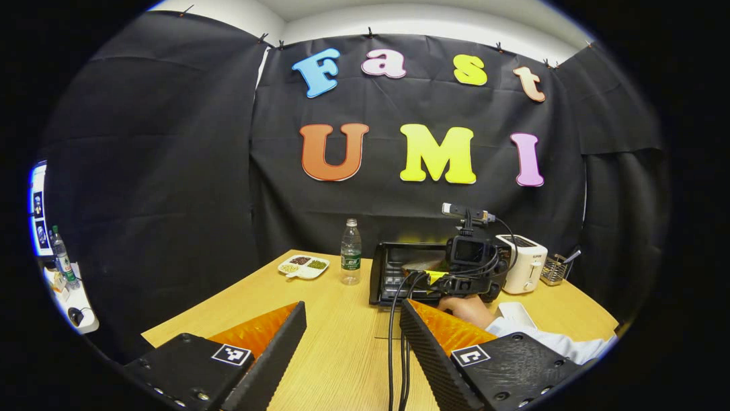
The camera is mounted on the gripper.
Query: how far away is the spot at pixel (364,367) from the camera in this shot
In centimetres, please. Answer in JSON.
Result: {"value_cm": 27.4}
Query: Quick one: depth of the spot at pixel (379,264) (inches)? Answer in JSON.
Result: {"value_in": 18.4}
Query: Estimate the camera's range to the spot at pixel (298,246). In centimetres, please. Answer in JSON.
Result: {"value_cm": 97.7}
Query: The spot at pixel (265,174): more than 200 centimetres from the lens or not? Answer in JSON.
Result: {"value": false}
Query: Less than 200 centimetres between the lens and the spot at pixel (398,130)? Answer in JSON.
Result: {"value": true}
